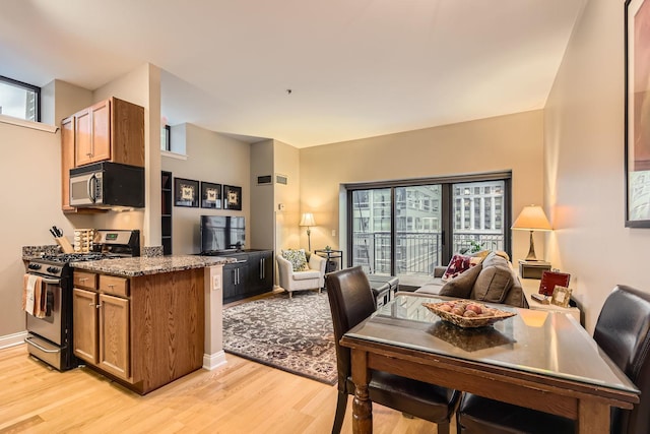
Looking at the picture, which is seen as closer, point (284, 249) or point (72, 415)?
point (72, 415)

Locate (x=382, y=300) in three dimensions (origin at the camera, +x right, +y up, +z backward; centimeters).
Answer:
(76, -110, -407)

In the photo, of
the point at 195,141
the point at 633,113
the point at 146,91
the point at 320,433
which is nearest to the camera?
the point at 633,113

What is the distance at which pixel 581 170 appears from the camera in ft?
7.69

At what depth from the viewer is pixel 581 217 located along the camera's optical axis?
236 cm

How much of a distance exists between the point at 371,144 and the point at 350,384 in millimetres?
4722

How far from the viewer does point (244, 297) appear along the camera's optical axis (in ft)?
16.8

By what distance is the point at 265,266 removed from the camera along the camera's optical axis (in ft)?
18.3

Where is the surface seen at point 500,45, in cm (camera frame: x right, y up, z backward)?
(160, 157, -281)

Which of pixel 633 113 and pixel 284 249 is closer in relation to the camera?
pixel 633 113

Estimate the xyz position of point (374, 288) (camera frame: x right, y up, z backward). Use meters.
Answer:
(0.59, -0.85, -3.67)

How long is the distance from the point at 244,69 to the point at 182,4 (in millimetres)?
993

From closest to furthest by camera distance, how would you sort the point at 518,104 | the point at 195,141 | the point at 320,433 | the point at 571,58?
the point at 320,433, the point at 571,58, the point at 518,104, the point at 195,141

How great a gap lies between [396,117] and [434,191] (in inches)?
60.5

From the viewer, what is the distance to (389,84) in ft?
11.8

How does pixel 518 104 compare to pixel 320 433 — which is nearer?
pixel 320 433

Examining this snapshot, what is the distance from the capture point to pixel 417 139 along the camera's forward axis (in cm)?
525

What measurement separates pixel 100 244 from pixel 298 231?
361 cm

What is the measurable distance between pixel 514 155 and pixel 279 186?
3.95m

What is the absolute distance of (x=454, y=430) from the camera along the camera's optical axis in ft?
6.29

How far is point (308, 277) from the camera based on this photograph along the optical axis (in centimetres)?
522

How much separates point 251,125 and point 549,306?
14.8ft

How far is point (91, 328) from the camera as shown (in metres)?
2.45
